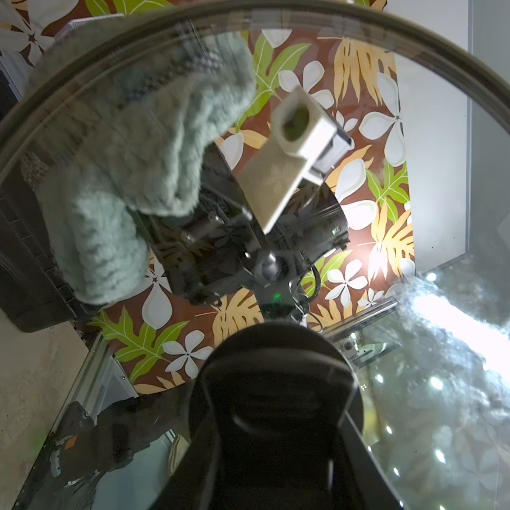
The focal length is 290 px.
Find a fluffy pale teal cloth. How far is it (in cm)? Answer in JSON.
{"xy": [114, 158], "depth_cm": 12.2}
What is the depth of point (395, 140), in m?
0.780
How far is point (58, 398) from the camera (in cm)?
52.8
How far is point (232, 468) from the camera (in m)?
0.075
